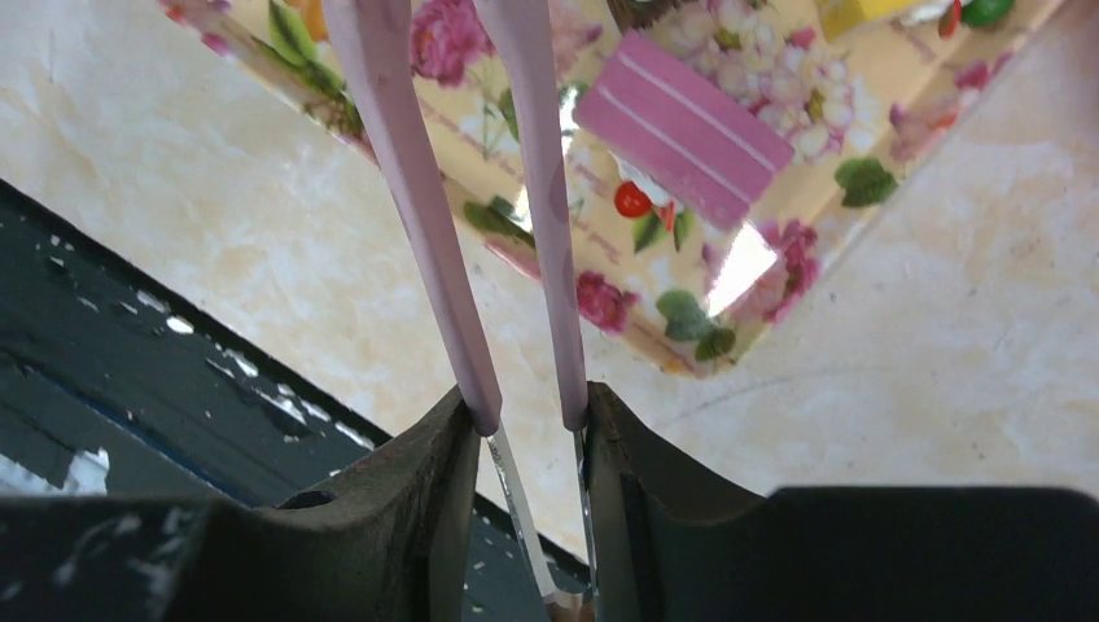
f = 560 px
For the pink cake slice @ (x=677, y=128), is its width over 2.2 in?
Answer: no
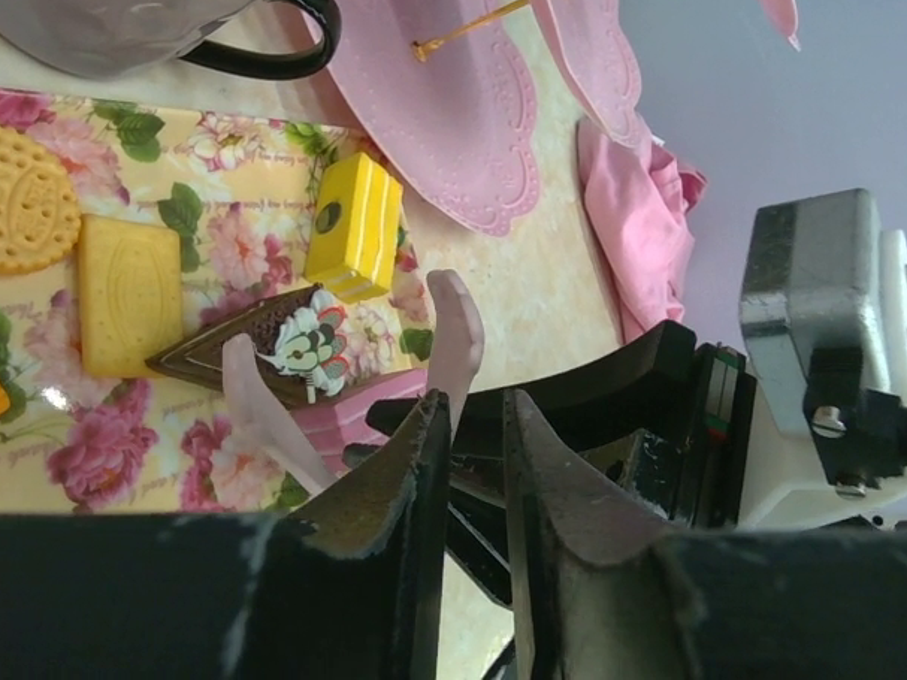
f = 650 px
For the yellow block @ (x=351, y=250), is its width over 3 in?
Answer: no
